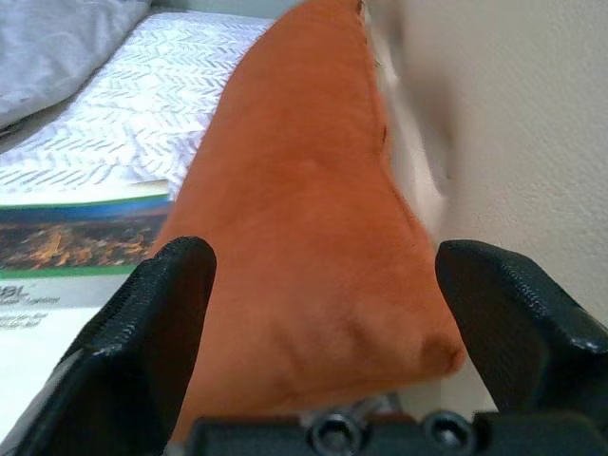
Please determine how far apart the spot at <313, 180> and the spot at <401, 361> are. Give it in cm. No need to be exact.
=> About 11 centimeters.
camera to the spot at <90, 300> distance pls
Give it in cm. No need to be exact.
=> The camera is 33 centimeters from the spot at <90, 300>.
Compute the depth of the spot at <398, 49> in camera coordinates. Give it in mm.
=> Maybe 341 millimeters.
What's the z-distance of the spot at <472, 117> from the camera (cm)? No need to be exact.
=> 21 centimeters or so.
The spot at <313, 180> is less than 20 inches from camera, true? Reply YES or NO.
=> YES
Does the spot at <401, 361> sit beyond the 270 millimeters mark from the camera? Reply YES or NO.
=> NO
